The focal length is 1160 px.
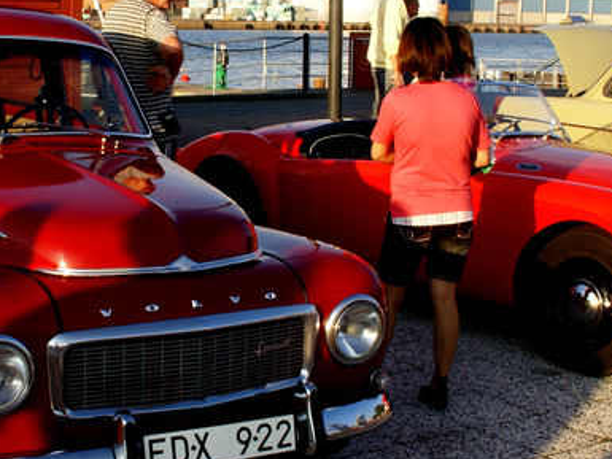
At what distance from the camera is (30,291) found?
3.77 m

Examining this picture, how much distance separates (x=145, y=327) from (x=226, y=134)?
14.9 feet

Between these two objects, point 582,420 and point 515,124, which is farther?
point 515,124

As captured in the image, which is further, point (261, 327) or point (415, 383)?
point (415, 383)

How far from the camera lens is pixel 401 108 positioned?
542cm

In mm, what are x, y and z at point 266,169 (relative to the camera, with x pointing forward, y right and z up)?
(7620, -263, 400)

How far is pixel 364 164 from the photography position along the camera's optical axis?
23.5 ft

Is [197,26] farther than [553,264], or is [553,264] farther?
[197,26]

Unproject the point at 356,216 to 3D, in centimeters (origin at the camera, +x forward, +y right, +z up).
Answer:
(716, 31, 8)

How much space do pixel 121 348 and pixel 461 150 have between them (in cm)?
220

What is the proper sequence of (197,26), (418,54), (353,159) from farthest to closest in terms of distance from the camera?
(197,26) → (353,159) → (418,54)

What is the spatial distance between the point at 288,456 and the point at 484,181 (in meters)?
2.94

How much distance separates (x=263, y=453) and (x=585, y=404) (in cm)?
237

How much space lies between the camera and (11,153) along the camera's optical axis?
4793mm

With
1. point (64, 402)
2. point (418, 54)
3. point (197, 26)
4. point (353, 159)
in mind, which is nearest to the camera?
point (64, 402)

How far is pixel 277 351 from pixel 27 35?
214 centimetres

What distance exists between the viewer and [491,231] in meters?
6.57

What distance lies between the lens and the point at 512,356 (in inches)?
257

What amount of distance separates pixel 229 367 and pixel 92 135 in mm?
1569

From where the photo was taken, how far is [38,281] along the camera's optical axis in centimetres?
385

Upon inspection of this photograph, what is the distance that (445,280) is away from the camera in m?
5.47

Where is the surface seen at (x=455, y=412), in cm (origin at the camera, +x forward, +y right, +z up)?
(561, 71, -86)

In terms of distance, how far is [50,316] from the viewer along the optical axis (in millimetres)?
3697
